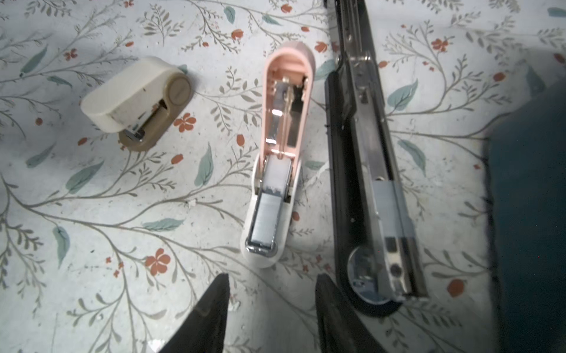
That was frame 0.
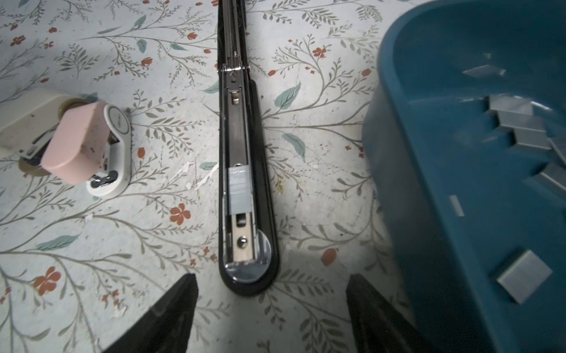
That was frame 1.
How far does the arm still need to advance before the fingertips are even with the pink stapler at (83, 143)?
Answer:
2.1 inches
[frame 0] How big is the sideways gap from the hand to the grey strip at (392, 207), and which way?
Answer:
Right by 2.3 inches
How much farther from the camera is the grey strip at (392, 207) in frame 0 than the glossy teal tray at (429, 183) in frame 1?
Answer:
1.1 inches
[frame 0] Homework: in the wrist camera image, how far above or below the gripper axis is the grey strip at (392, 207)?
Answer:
Up by 1.2 inches
